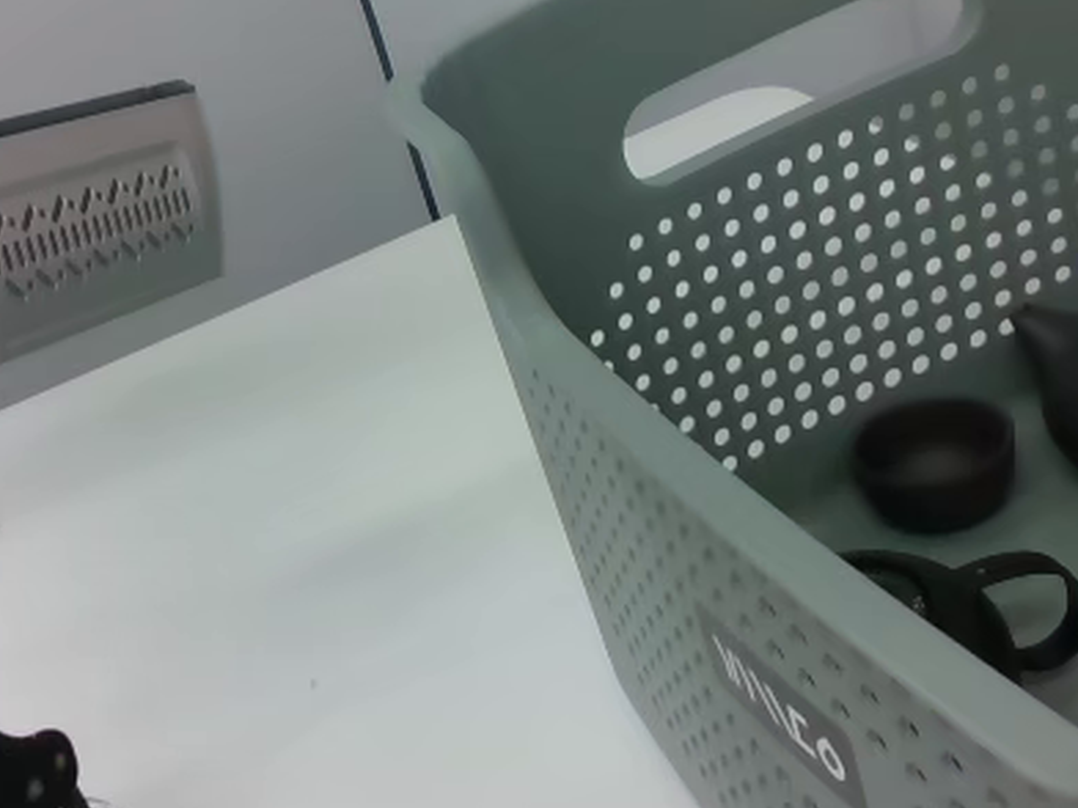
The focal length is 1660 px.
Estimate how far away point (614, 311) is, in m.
0.472
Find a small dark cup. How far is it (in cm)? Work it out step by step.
Pixel: (933, 463)
Edge pixels: (853, 465), (1013, 465)
Span in pixels = 1013 - 853 = 160 px
Physical span ≈ 4.6 cm
Depth = focal length · physical span / span in pixels = 1660 · 4.6 / 160 = 47.7 cm
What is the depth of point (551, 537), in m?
0.563
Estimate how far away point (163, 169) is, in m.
0.351
